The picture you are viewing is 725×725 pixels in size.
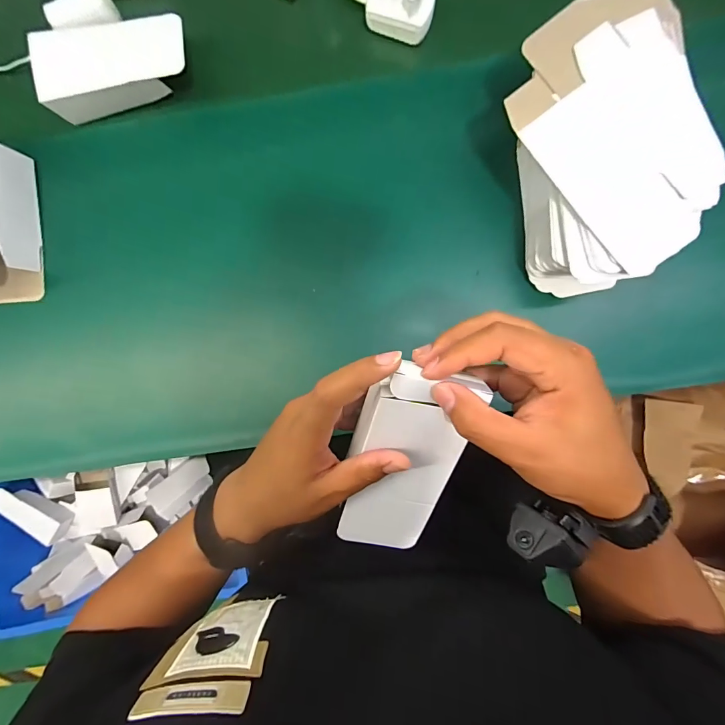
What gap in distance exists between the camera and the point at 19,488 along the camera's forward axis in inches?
32.81

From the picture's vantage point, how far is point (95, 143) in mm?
397

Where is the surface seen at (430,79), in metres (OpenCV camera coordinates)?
(0.068, -0.284, 0.386)

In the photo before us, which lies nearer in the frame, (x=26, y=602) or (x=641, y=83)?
(x=641, y=83)

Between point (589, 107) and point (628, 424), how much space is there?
0.756m

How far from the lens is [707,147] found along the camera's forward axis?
0.942 ft

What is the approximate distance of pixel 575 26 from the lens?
295 mm

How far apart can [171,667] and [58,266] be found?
0.391 metres

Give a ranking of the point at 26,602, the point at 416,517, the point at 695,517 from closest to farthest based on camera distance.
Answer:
the point at 416,517 → the point at 26,602 → the point at 695,517

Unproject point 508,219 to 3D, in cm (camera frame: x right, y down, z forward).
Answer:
(14.2, -13.9, 37.7)

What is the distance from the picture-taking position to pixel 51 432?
0.387m

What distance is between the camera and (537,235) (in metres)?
0.337

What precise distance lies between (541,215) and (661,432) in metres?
0.692

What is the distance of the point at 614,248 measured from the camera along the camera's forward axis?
295 mm

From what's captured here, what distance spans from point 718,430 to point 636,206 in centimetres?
76.8

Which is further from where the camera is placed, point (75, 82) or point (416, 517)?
point (75, 82)

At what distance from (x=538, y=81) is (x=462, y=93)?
0.101 metres

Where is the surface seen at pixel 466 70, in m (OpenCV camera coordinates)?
(0.102, -0.285, 0.376)

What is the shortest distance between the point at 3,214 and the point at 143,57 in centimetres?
19.8

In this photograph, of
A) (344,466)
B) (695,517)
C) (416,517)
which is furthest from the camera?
(695,517)

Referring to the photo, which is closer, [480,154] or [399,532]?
[399,532]

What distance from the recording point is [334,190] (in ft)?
1.368

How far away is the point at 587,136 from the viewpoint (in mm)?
294
